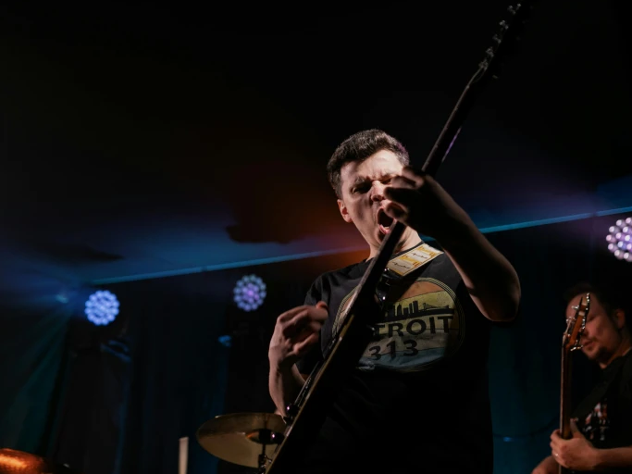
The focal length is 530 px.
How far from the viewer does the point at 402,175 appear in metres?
1.19

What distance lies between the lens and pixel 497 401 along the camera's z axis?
4374mm

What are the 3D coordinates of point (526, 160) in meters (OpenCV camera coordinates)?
(1.72, -0.63, 4.37)

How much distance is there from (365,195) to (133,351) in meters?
4.79

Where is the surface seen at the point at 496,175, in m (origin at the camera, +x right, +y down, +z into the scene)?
(1.56, -0.53, 4.60)

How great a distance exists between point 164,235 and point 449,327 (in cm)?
462

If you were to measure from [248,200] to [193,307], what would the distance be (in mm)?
1815

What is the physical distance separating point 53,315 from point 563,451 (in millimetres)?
5968

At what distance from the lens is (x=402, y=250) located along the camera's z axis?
1.97m

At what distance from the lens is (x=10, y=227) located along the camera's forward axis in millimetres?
5444

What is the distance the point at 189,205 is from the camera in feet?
16.9

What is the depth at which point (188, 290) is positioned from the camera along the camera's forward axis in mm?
6380

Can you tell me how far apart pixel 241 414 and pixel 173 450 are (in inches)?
88.0

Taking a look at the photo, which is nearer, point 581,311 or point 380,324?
point 380,324

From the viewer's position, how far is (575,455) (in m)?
2.86

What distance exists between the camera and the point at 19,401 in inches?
239

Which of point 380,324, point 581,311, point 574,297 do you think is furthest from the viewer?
point 574,297

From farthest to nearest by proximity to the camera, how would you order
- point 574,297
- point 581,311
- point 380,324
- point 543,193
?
point 543,193
point 574,297
point 581,311
point 380,324

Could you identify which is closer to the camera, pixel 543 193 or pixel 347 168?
pixel 347 168

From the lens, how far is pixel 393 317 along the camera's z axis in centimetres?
168

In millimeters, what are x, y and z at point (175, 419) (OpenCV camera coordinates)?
(-1476, 1917, 5555)

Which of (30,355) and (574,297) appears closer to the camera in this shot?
(574,297)

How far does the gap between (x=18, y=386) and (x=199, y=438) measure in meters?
3.54
